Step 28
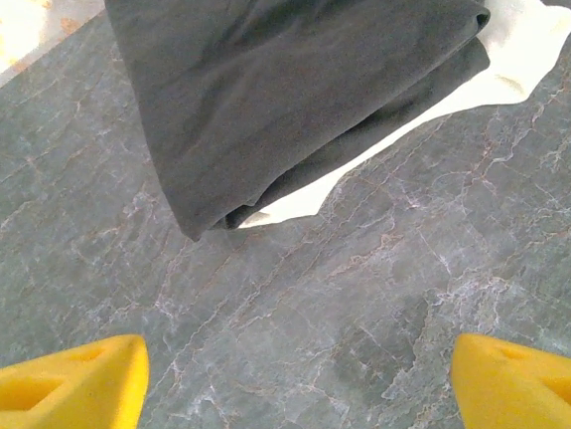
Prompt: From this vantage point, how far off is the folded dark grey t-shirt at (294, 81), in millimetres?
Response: 233 millimeters.

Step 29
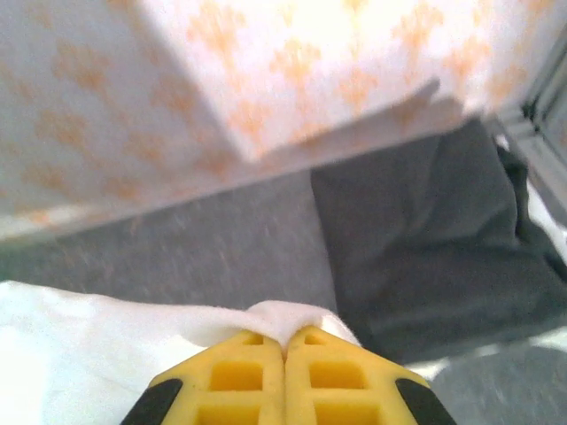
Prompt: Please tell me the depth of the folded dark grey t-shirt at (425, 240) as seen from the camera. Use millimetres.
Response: 381 millimeters.

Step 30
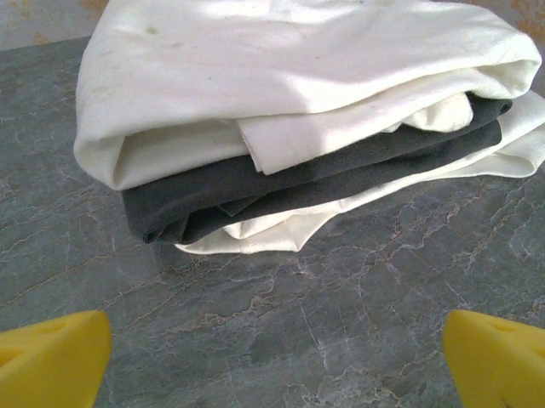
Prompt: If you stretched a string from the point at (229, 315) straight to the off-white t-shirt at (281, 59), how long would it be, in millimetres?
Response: 130 millimeters.

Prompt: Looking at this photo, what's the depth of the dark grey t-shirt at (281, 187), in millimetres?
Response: 154 millimeters.

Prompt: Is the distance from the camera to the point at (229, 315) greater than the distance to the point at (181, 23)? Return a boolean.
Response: False

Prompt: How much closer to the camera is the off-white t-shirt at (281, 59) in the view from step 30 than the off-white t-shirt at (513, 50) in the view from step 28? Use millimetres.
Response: 57 millimeters.

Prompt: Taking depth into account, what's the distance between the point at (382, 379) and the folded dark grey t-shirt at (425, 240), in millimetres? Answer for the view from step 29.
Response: 346 millimeters.

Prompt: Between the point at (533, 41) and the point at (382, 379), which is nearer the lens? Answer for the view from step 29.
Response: The point at (382, 379).

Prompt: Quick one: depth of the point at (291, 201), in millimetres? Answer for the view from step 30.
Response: 164 millimeters.

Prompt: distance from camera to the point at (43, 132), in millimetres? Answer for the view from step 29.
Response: 401 millimeters.

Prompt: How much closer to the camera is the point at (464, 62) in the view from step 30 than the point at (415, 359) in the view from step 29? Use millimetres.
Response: 168 millimeters.

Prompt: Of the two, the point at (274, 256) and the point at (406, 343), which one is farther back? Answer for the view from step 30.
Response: The point at (274, 256).

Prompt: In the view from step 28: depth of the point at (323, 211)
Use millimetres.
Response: 262 millimeters.

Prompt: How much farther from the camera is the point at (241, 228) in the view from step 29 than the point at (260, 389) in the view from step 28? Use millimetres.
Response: 233 millimeters.

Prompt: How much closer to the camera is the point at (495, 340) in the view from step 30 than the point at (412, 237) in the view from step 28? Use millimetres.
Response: 167 millimeters.

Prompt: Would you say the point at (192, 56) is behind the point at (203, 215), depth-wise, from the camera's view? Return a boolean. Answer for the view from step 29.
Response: False

